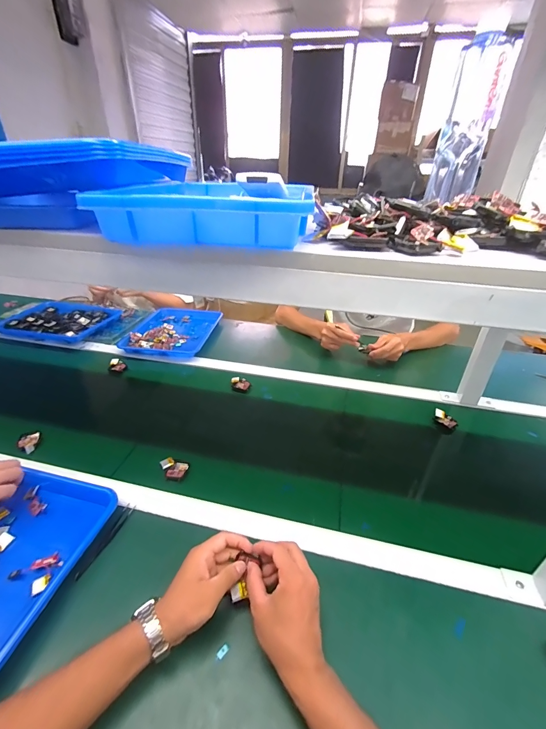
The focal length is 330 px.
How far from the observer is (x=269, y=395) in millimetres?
806

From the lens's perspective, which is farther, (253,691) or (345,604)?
(345,604)

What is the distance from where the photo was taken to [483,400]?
0.779 metres

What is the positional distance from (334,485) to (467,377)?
418 mm

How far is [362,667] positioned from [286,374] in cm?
59.5

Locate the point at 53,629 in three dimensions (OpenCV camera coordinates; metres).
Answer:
(-0.271, 0.328, 0.404)

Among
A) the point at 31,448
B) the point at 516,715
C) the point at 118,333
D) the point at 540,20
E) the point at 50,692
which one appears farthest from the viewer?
the point at 540,20

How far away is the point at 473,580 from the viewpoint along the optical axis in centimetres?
44.3

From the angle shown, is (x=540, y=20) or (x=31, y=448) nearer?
(x=31, y=448)

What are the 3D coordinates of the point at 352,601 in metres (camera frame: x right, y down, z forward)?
(0.105, 0.310, 0.428)

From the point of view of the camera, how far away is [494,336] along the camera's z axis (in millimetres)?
685

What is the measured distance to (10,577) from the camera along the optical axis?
0.425 meters

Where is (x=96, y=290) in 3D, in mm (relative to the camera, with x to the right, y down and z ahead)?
(-650, -272, 1203)

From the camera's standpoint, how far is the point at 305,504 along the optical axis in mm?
552

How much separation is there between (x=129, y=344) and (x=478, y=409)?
927mm

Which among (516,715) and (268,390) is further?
(268,390)

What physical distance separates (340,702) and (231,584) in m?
0.157

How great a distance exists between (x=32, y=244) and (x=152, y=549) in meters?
0.453

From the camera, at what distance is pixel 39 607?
15.35 inches

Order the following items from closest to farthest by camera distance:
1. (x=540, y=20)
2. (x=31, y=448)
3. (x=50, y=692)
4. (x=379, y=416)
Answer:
(x=50, y=692), (x=31, y=448), (x=379, y=416), (x=540, y=20)

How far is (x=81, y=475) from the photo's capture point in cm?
56.9

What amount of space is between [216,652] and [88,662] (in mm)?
136

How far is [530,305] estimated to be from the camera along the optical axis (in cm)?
29.1
